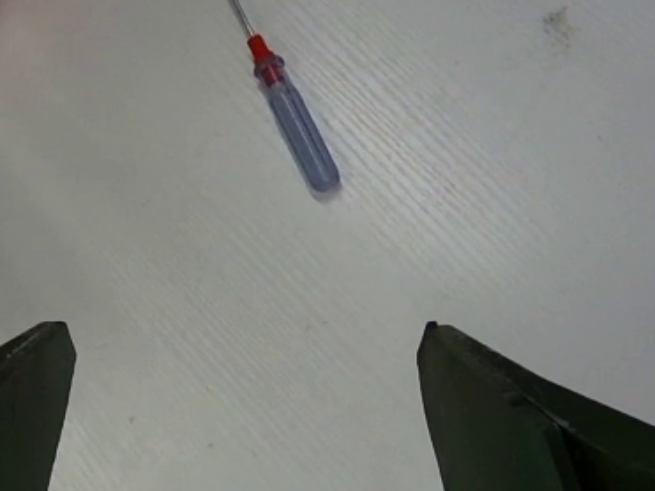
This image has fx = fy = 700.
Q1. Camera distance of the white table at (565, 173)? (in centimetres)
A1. 31.3 cm from the camera.

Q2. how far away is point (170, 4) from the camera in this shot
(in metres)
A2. It's about 0.352 m away.

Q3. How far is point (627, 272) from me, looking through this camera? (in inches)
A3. 11.9 in, roughly.

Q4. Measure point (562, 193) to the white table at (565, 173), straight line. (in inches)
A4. 0.3 in or so.

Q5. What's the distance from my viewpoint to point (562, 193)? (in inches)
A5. It's roughly 12.3 in from the lens.

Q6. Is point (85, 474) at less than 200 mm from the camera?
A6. no

